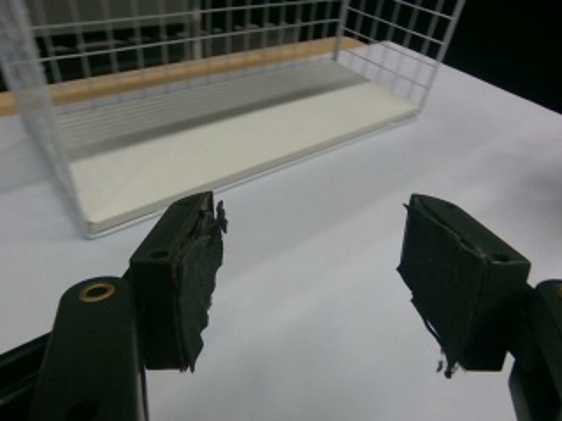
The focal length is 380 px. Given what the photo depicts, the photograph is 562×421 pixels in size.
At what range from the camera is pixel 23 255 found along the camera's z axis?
9.92 inches

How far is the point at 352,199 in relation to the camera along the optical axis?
0.338 m

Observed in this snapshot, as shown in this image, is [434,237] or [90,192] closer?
[434,237]

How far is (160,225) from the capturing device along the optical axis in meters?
0.088

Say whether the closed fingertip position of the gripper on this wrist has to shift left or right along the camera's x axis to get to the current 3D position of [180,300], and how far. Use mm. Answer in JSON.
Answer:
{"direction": "left", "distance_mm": 28}

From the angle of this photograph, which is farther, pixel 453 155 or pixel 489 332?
pixel 453 155

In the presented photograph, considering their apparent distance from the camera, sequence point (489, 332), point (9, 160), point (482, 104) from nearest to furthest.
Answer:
point (489, 332) → point (9, 160) → point (482, 104)

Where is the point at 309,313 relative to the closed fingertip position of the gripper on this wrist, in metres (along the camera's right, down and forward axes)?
(0.010, 0.064, 0.135)

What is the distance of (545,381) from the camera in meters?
0.064

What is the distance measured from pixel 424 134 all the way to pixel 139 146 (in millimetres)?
311

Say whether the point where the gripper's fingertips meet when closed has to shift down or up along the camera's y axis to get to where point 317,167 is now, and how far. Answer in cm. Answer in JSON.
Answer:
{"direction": "up", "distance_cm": 4.3}

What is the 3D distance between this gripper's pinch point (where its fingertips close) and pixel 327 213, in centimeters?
21.2

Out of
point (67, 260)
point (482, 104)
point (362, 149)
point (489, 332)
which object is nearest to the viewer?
point (489, 332)

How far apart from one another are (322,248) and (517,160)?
0.282 metres

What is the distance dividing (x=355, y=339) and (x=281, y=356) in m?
0.048

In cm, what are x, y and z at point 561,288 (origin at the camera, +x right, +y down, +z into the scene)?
(5.0, 1.4, 6.8)

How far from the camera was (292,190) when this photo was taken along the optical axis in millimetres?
337

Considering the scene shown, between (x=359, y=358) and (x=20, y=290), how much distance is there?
0.695 ft

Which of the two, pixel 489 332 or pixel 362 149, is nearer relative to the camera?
pixel 489 332

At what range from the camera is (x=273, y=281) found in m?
0.262

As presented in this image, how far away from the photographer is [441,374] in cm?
22.6

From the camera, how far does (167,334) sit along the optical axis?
77 millimetres

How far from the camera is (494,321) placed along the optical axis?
0.247 ft

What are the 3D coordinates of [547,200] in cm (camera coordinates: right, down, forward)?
(26.1, -0.9, 37.4)

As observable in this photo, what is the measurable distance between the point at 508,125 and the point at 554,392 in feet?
1.675

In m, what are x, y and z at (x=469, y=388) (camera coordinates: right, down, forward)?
(0.110, 0.104, 0.222)

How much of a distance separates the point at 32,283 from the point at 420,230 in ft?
0.796
